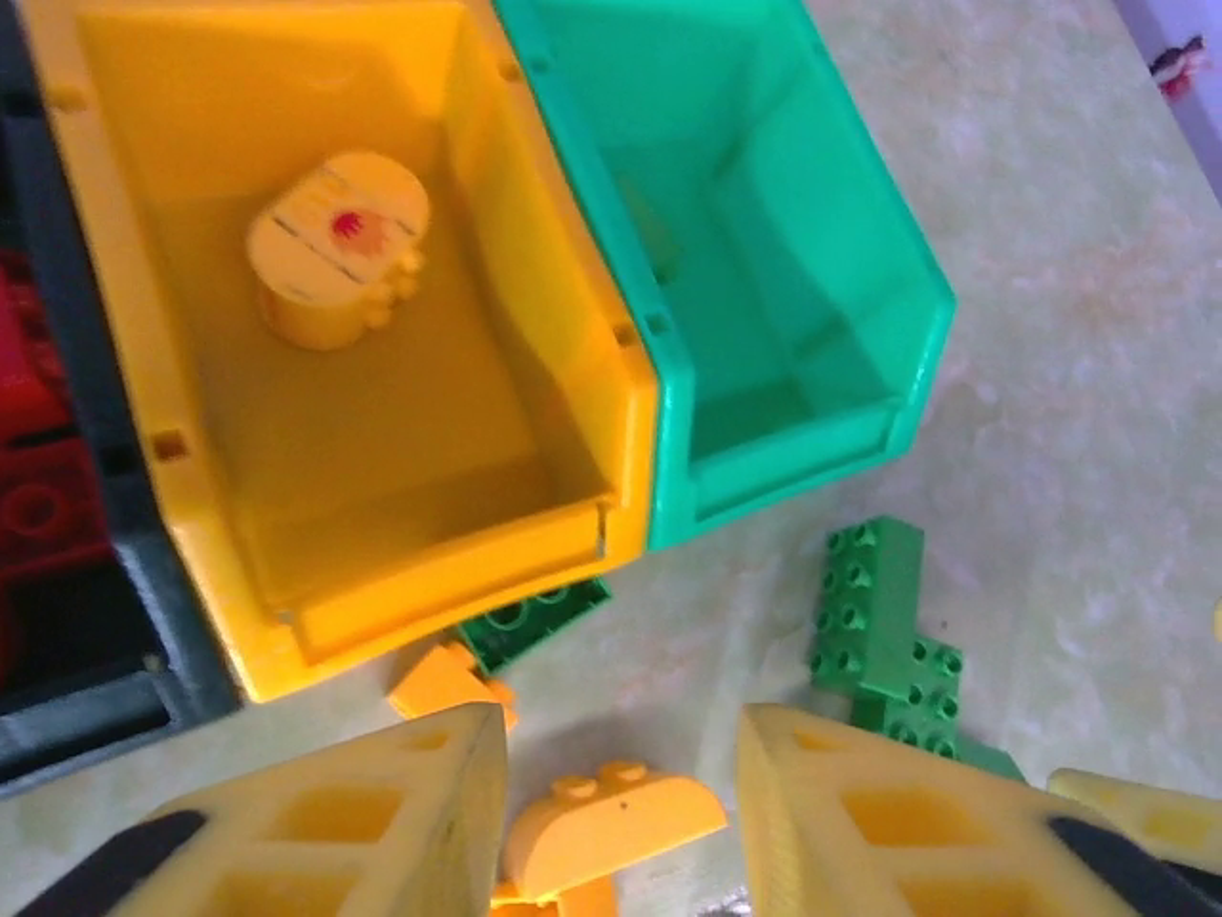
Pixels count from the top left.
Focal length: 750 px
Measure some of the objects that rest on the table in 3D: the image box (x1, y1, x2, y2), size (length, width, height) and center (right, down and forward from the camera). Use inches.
1. green toy block: [810, 518, 924, 701], [2.5, 1.1, 1.3], [3.6, 2.2, 11.0] in

